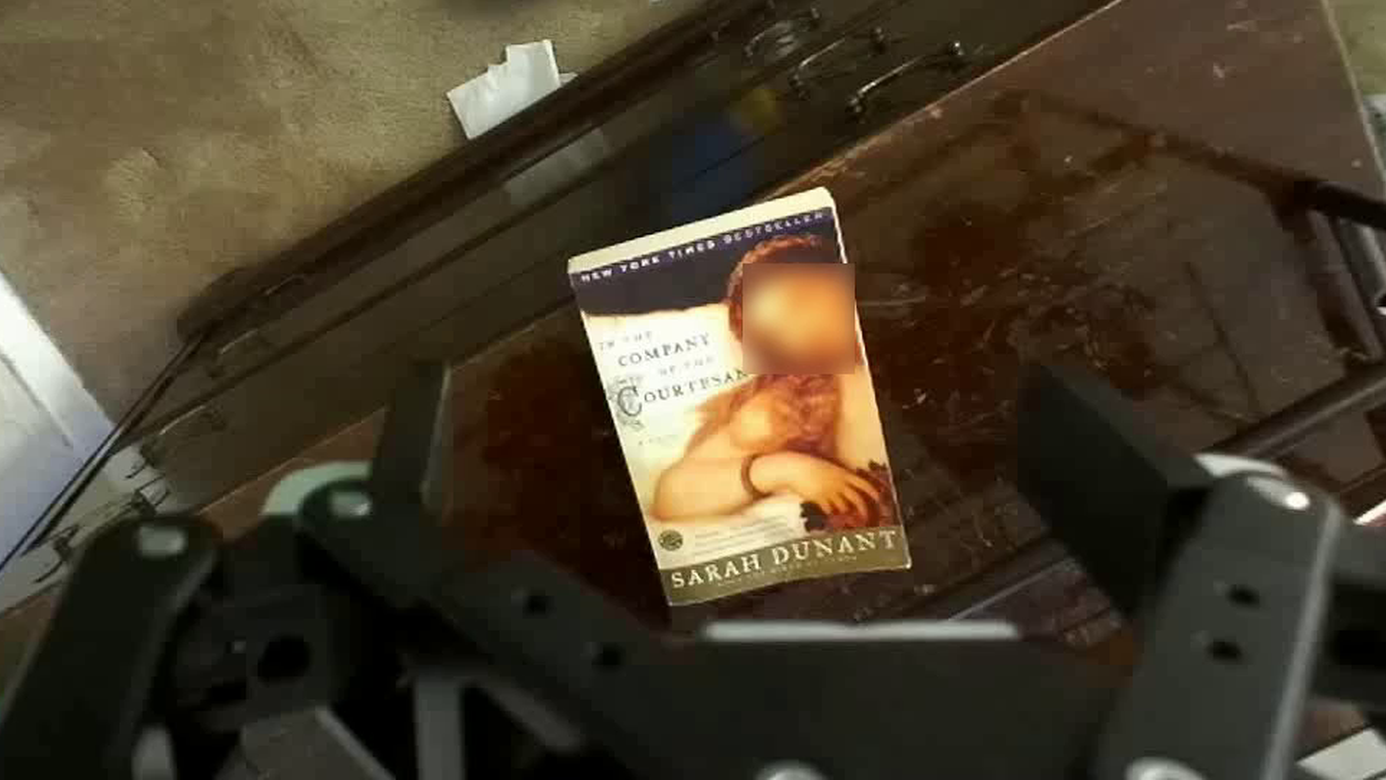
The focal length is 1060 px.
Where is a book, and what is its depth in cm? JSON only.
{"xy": [750, 523], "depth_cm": 58.8}
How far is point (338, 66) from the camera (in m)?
1.292
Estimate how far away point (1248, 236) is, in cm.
57.1
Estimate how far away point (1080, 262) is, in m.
0.573
